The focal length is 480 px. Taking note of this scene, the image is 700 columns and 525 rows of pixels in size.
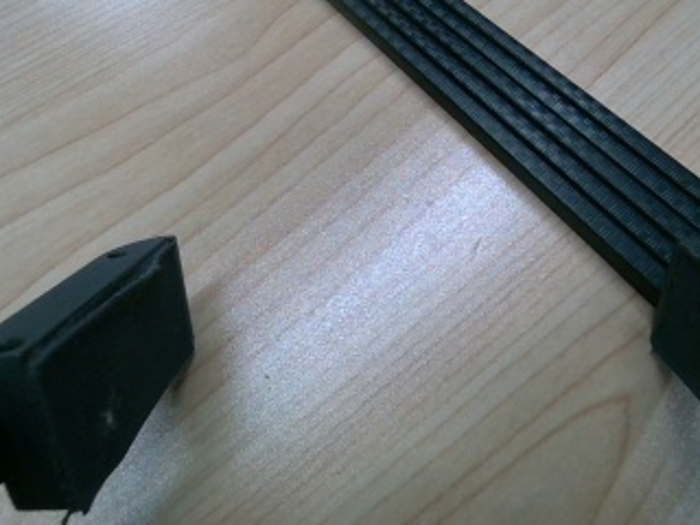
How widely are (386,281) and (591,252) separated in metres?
0.045

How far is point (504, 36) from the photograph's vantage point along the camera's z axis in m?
0.118

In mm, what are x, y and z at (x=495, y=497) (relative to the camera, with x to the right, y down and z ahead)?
(26, 42, 81)

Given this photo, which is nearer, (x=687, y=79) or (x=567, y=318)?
(x=567, y=318)

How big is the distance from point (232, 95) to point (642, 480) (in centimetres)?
12.2

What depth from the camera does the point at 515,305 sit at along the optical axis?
95 mm

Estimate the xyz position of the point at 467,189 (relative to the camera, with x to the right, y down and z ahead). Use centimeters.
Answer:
(2.7, -1.7, 10.6)

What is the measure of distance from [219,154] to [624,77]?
0.104 metres

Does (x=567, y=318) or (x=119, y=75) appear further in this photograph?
(x=119, y=75)

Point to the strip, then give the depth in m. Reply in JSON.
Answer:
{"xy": [574, 154], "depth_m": 0.103}

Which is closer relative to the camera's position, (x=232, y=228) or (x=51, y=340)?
(x=51, y=340)

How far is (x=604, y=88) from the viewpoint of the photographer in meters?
0.116

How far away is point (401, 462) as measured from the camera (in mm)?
85

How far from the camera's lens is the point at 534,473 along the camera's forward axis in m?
0.082

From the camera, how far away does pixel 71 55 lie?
12.9 centimetres

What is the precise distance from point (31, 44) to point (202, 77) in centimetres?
4.8

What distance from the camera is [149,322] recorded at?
2.92 inches

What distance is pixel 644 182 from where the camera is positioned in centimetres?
9.9
